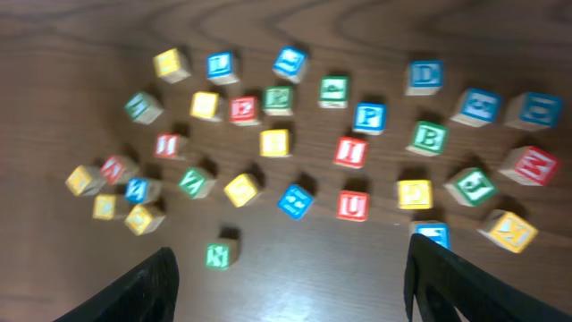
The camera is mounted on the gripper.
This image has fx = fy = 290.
### Moving the yellow block at pixel (416, 196) the greatest distance sideways to touch a side border, which border, right or left, would it touch?
Left.

### Suppose the planner flips the frame vertically. Which side, left or right, holds the green-faced cube at pixel (430, 134)?
Right.

### Which is nearer to bumping into the top border of the picture: the blue-framed block at pixel (297, 200) or the green-faced cube at pixel (430, 134)?
The green-faced cube.

### Looking through the camera, which side of the blue-framed block at pixel (297, 200) does the green-faced cube at pixel (430, 134) not sit on, right or left?
Left.

### Sweeping the blue-framed block at pixel (297, 200) farther from the yellow block at pixel (416, 196): fingers go on which side of the blue-framed block at pixel (297, 200), right or left, in the camera view?
Right.

